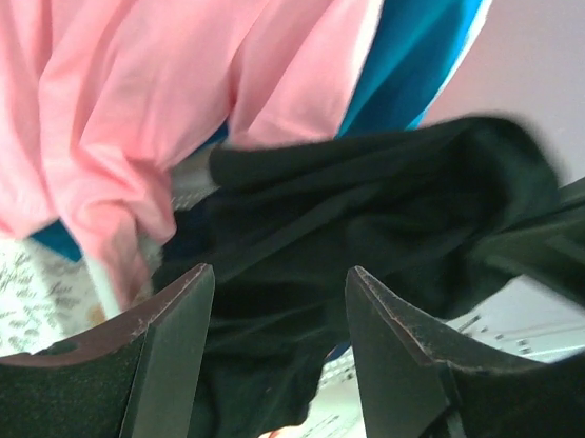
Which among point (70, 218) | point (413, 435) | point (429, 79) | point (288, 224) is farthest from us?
point (70, 218)

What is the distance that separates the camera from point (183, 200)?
481mm

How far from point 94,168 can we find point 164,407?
369mm

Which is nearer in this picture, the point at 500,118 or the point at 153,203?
the point at 500,118

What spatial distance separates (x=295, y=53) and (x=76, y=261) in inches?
13.36

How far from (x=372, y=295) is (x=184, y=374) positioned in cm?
5.7

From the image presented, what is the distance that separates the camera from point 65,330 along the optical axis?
0.425 meters

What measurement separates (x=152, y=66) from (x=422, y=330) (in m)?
0.336

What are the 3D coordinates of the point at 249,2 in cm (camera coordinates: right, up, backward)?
(-3.2, 15.8, -29.9)

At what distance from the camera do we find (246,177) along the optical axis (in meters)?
0.240

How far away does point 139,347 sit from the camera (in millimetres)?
79

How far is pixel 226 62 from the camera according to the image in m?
0.335

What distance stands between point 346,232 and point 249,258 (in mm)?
56

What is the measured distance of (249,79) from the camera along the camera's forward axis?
1.113ft

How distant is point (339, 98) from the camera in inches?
11.74

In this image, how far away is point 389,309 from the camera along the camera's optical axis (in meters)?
0.104

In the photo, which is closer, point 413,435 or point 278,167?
point 413,435

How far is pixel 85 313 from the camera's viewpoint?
17.44 inches

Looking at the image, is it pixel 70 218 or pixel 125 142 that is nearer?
pixel 70 218

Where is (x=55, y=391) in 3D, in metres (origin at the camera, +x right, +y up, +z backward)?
(-0.029, -0.021, -0.049)

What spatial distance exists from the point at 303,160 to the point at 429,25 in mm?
150

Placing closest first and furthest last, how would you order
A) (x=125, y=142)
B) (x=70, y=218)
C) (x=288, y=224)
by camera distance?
1. (x=288, y=224)
2. (x=70, y=218)
3. (x=125, y=142)

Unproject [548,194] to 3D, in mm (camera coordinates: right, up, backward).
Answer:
(119, 11, -190)
